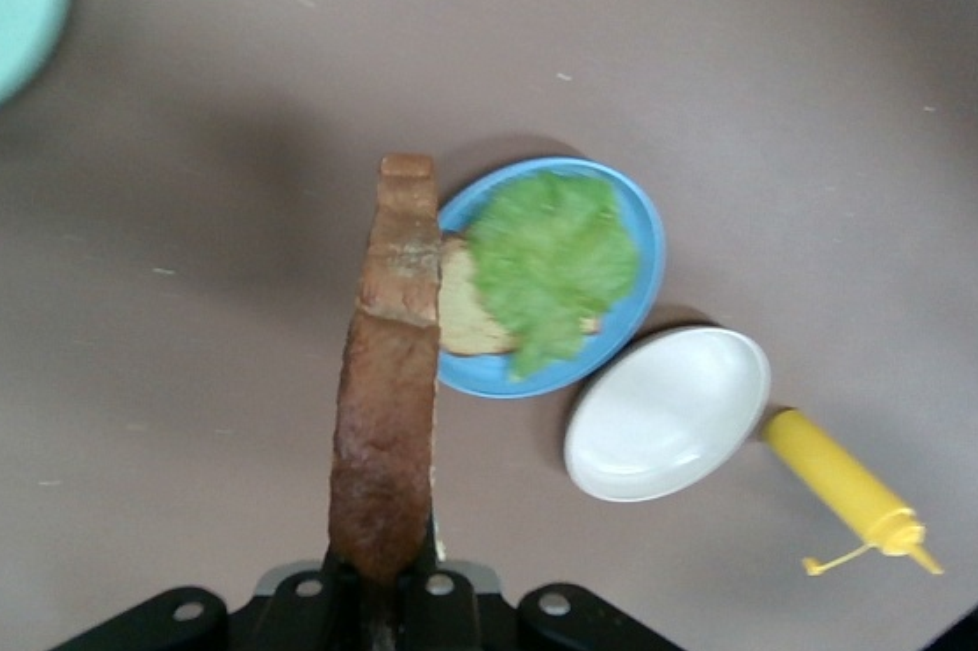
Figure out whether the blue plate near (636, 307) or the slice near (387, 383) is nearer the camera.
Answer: The slice.
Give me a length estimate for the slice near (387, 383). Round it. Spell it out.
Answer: Nine centimetres.
